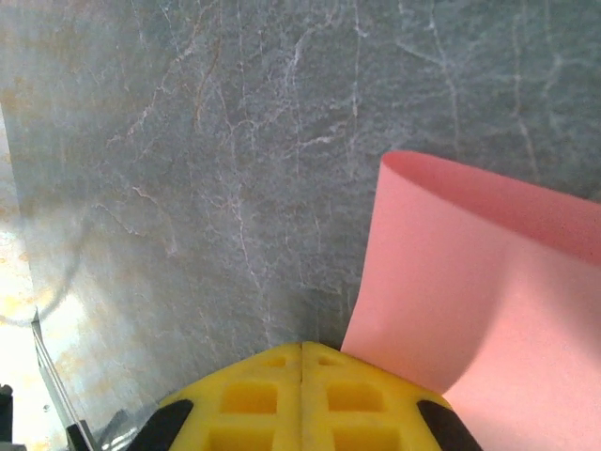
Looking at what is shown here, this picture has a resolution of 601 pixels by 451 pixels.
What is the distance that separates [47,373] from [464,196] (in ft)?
2.062

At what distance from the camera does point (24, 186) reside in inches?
14.83

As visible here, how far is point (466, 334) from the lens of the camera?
6.5 centimetres

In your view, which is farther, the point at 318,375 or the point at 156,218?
the point at 156,218

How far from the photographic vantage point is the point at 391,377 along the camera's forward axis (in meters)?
0.072

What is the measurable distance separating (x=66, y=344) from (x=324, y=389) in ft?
1.304

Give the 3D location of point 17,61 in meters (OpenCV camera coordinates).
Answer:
(-0.230, -0.129, 0.292)

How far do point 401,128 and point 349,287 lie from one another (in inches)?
1.39

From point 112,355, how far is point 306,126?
0.762ft

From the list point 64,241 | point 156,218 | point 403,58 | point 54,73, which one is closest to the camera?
point 403,58

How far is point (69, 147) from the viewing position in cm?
22.5

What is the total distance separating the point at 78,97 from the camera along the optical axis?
19.6 cm

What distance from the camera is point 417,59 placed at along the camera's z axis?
6.1 centimetres

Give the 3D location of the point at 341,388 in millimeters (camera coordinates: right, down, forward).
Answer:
(7, 32, 71)

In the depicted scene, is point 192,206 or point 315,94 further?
point 192,206

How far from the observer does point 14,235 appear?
49.5 centimetres

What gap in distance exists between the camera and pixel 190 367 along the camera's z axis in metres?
0.152

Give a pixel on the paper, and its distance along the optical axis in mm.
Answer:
(488,291), 61 mm
